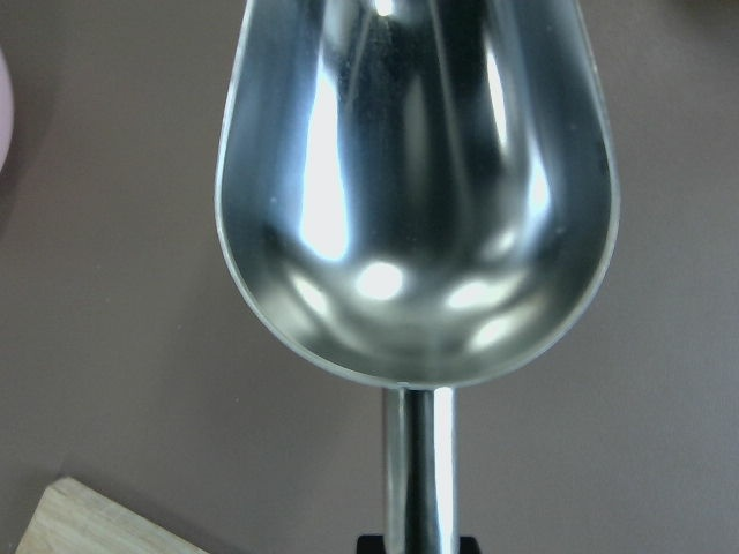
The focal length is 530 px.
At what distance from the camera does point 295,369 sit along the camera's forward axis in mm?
309

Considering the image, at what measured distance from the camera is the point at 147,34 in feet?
1.047

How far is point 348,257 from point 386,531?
0.062 m

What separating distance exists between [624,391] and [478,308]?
0.683 ft

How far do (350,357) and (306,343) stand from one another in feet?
0.036

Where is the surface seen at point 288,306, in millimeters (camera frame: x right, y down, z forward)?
(-20, 7, 127)

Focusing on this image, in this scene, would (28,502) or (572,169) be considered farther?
(28,502)

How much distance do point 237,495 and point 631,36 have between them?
0.343 metres

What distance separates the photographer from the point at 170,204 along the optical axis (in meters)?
0.317

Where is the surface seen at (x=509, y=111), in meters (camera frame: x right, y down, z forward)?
(0.035, -0.042, 0.135)

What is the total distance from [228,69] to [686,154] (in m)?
0.264

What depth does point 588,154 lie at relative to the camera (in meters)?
0.135

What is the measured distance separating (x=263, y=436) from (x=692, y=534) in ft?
0.797

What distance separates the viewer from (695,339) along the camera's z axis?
29.1 cm

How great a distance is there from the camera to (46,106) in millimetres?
324

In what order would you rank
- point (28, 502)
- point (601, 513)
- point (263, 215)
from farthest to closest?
point (28, 502)
point (601, 513)
point (263, 215)

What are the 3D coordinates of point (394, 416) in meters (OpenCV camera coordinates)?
(0.005, 0.029, 0.110)

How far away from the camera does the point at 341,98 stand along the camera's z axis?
0.450 ft

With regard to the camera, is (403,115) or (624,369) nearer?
(403,115)

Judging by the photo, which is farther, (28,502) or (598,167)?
(28,502)

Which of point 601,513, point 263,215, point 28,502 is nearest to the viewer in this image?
point 263,215

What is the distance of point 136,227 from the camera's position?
318mm

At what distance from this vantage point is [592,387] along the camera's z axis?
0.295m
